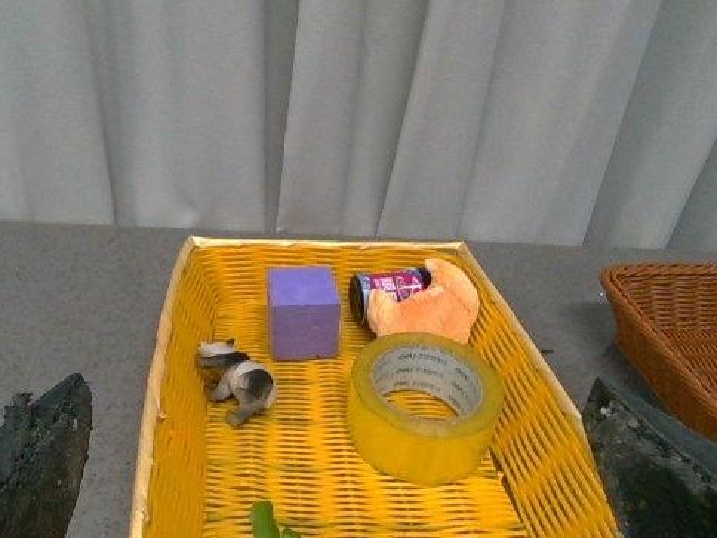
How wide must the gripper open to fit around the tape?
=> For the tape, the width is 10.0 cm.
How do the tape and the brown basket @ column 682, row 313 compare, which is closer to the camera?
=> Checking the tape against the brown basket @ column 682, row 313, the one with less depth is the tape.
